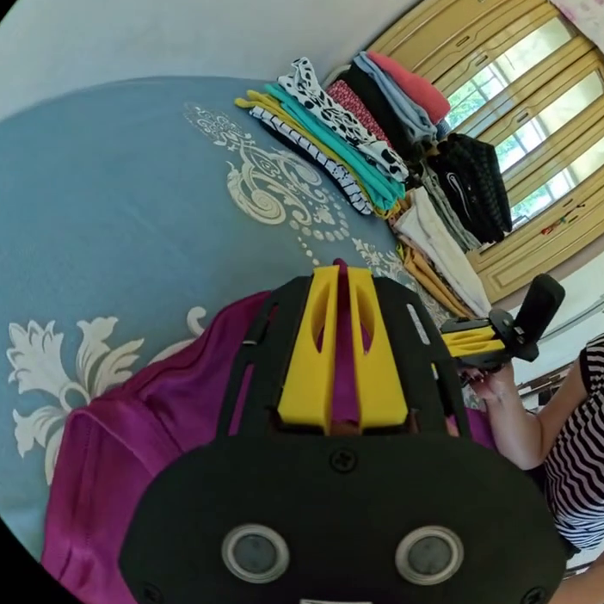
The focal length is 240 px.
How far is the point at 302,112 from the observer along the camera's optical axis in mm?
369

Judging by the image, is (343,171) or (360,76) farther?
(360,76)

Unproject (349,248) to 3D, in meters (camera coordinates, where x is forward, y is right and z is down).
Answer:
(0.379, 0.077, -0.088)

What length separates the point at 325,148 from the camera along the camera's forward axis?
1.306ft

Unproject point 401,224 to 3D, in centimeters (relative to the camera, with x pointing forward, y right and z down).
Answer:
(48.5, 21.8, -17.1)

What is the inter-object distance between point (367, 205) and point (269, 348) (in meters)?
0.446

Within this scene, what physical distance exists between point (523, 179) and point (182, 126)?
63.25 inches

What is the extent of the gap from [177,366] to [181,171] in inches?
8.73

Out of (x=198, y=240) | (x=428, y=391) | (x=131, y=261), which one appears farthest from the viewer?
(x=198, y=240)

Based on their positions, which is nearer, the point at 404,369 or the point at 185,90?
the point at 404,369

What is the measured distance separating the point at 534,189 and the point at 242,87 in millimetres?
1574

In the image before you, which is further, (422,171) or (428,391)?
(422,171)

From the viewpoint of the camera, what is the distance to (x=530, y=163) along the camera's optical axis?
0.786 metres

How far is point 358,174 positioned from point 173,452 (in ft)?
1.573

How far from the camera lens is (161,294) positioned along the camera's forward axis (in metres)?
0.184

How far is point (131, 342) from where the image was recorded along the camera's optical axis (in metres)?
0.154

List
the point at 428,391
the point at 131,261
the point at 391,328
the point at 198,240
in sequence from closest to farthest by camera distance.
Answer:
1. the point at 428,391
2. the point at 391,328
3. the point at 131,261
4. the point at 198,240

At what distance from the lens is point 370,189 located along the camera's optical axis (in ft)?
1.364

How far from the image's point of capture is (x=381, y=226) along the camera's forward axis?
0.505 m

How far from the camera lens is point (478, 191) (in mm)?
636

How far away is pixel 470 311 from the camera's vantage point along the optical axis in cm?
50.0

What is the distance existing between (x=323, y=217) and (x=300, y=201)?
0.046 meters

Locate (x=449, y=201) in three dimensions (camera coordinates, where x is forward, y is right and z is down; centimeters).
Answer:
(71.6, 53.0, -36.3)
